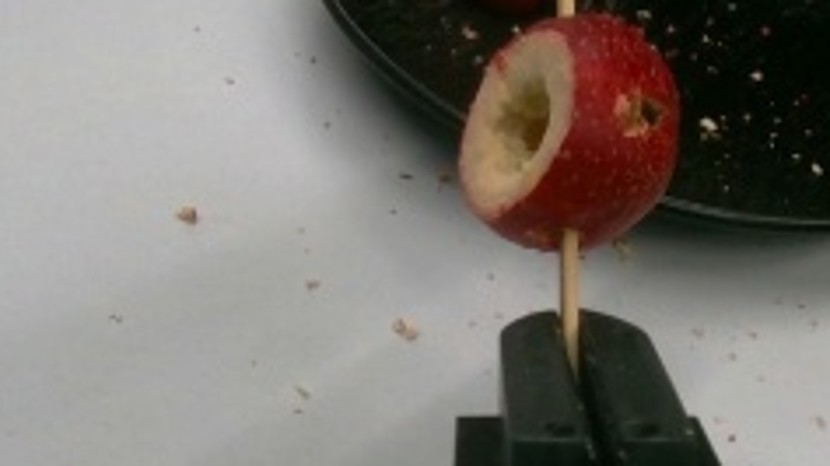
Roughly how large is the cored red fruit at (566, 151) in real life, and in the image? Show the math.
Physical size ~ 2.8 cm
Endpoints: (528, 247), (619, 19)
Size in the image = sqrt((619 - 528)**2 + (247 - 19)**2) = 245 px
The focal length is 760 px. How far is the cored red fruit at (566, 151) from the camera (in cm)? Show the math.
Distance = focal length * physical size / size in the image = 760 * 2.8 / 245 = 8.7 cm
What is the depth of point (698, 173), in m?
0.175
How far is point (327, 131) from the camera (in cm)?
18.7
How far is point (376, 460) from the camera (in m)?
0.138
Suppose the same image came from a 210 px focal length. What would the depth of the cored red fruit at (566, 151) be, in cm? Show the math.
Distance = focal length * physical size / size in the image = 210 * 2.8 / 245 = 2.4 cm
